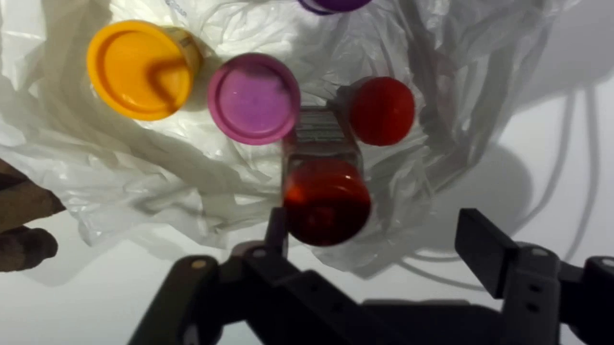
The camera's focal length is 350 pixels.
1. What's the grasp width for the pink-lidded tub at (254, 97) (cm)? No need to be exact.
I'd estimate 5 cm.
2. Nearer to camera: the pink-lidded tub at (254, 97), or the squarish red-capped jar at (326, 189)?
It's the squarish red-capped jar.
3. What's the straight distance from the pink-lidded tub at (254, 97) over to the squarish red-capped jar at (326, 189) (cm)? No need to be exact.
approx 7 cm
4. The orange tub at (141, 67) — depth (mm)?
The orange tub at (141, 67) sits about 183 mm away.
